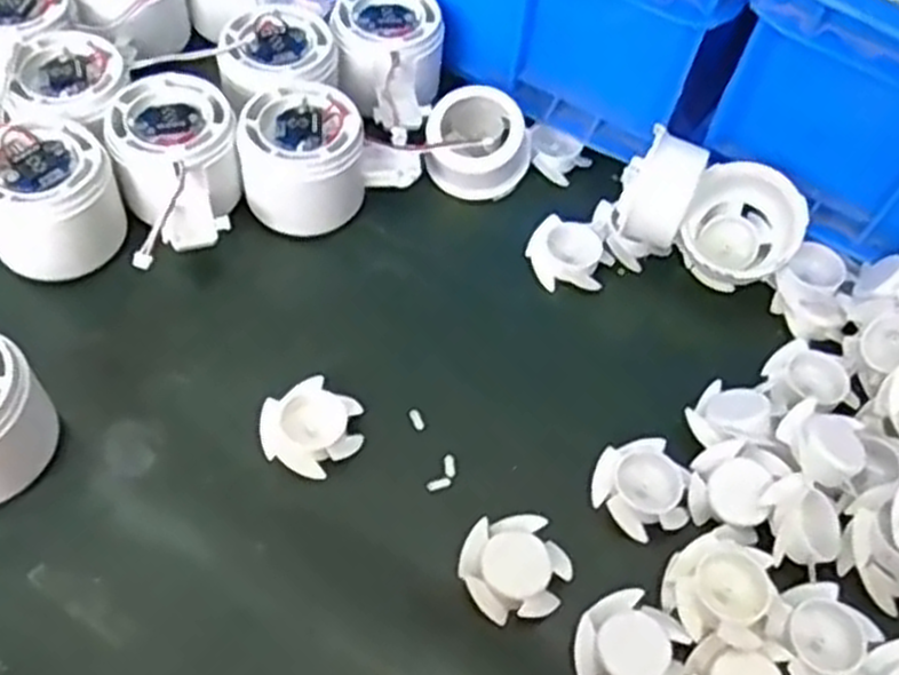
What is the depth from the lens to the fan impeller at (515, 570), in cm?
35.0
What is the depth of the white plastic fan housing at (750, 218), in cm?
42.6
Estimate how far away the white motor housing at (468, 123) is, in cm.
46.5
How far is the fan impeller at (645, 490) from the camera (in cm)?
37.5
